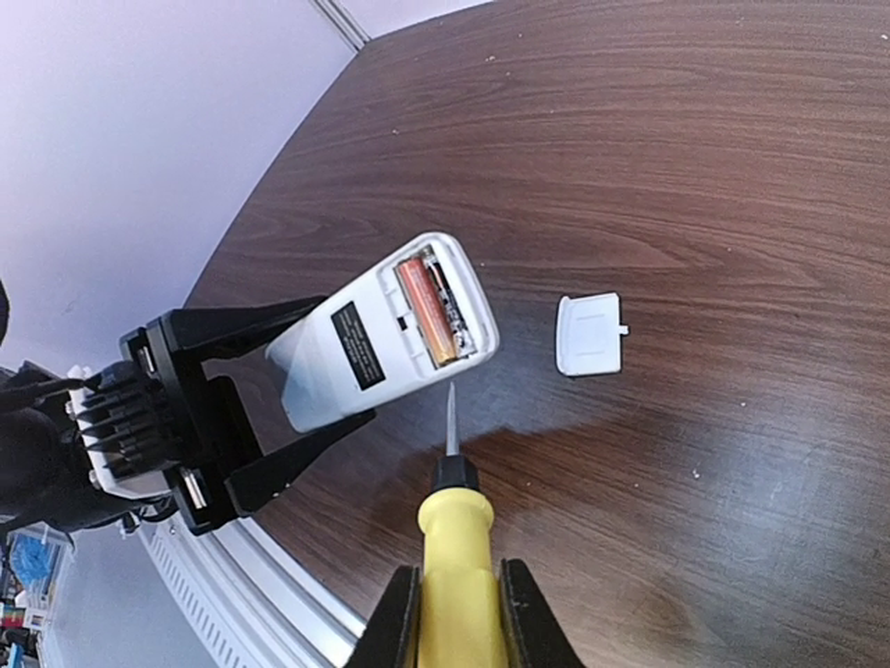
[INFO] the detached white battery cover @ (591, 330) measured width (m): 0.041
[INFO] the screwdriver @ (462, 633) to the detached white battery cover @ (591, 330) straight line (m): 0.217
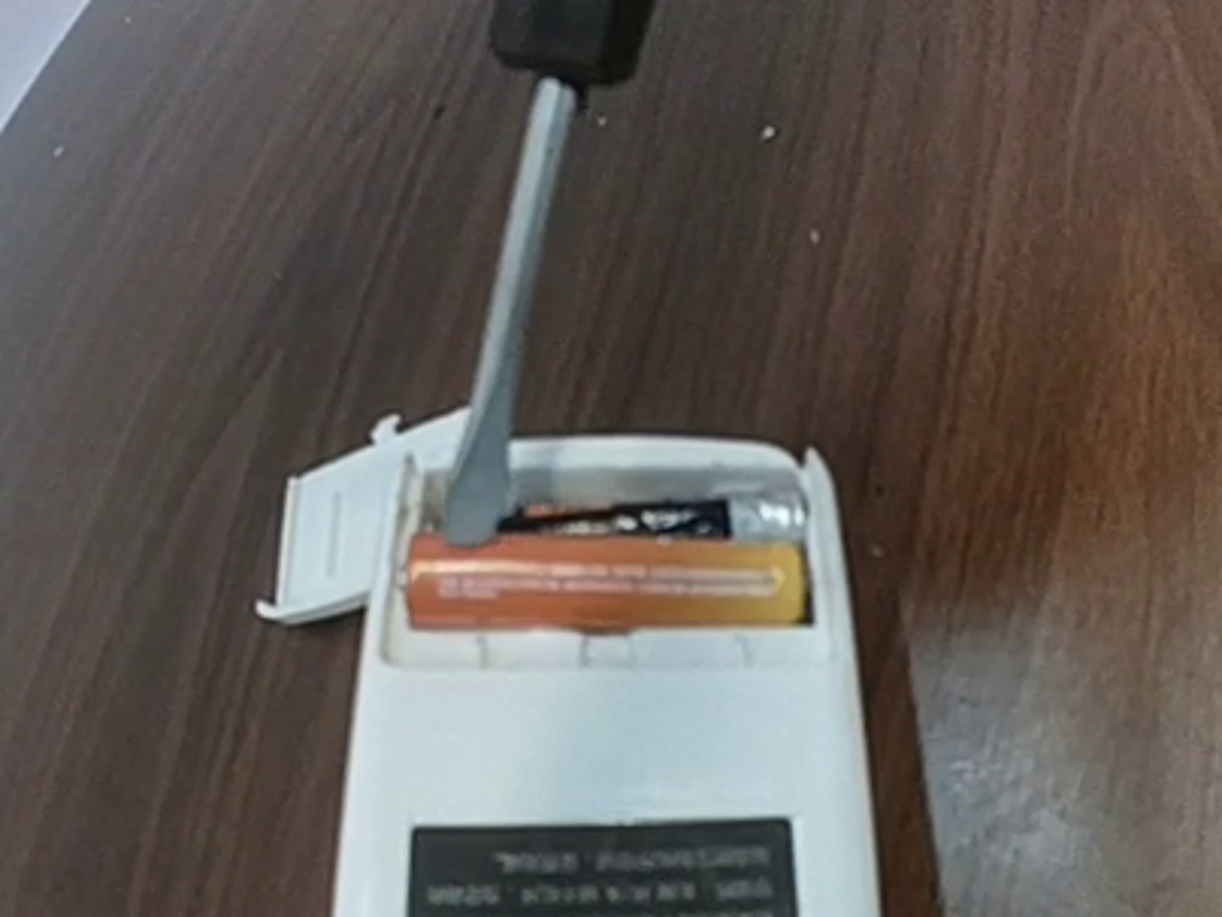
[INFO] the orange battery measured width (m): 0.011
